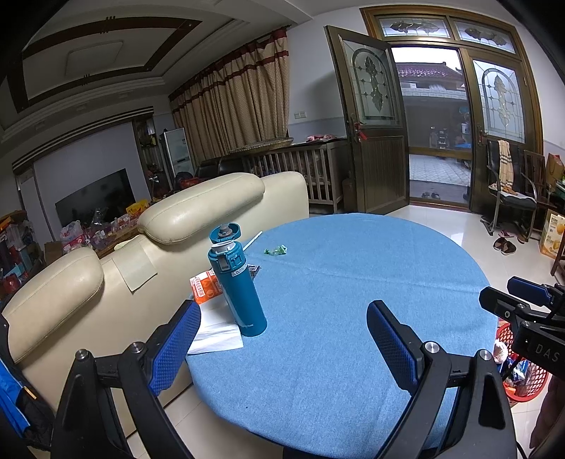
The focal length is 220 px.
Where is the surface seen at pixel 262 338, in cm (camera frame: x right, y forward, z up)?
(-4.2, 43.7, -20.7)

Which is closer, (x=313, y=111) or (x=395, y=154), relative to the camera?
(x=395, y=154)

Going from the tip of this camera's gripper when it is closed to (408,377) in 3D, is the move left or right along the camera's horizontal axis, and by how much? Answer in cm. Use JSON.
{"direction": "right", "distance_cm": 5.1}

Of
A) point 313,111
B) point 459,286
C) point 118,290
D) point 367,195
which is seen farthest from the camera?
point 313,111

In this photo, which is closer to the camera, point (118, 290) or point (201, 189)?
point (118, 290)

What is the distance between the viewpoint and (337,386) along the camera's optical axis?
308 mm

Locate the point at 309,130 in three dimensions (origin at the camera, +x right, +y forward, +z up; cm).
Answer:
(38.2, 274.0, 157.6)

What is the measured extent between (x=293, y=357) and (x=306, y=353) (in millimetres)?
25

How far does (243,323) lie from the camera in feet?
1.402

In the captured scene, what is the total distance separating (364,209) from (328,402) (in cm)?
214.6

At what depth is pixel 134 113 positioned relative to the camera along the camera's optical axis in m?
3.113

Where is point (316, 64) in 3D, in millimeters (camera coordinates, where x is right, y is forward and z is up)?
(457, 2138, 2377)

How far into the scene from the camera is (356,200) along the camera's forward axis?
2.116 metres

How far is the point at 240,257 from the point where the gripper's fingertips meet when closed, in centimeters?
25.0

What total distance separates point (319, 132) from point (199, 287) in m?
2.805

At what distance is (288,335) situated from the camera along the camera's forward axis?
0.434 metres

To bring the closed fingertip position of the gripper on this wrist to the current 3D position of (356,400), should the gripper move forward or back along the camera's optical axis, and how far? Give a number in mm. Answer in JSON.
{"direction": "forward", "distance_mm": 142}

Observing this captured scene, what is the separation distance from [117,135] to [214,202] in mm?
4321

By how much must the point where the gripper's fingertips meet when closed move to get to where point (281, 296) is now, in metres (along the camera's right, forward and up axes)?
(-0.001, 0.421, -0.104)

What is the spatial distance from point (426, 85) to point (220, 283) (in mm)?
3148

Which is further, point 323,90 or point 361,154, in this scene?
point 323,90

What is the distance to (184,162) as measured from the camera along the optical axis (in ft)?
13.500

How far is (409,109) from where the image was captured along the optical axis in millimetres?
2037

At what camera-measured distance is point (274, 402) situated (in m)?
0.298

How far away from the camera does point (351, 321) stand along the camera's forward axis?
433mm

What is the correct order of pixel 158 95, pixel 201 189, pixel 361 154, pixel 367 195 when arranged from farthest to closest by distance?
1. pixel 158 95
2. pixel 367 195
3. pixel 361 154
4. pixel 201 189

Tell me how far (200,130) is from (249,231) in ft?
12.530
